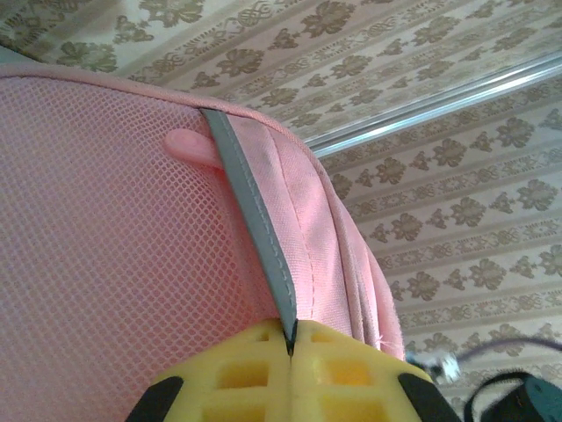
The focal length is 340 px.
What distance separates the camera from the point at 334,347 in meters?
0.073

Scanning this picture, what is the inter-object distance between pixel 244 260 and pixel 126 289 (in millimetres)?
39

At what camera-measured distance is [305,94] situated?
63.6cm

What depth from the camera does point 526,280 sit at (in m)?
0.714

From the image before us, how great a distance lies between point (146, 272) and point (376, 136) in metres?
0.811

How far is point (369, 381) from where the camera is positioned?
65 millimetres

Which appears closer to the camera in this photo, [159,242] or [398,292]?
[159,242]

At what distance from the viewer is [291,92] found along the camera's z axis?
616mm

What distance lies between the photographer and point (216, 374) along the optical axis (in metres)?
0.067

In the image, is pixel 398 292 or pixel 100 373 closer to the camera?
pixel 100 373

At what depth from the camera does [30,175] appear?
0.365 ft

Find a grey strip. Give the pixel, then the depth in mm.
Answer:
[255, 219], 101 mm

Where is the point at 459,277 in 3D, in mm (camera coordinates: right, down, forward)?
(394, 148, 763)

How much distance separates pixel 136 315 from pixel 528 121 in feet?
2.862

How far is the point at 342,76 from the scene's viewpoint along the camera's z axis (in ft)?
1.981

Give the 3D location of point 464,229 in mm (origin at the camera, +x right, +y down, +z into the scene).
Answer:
(407, 41, 764)

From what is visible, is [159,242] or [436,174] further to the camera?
[436,174]
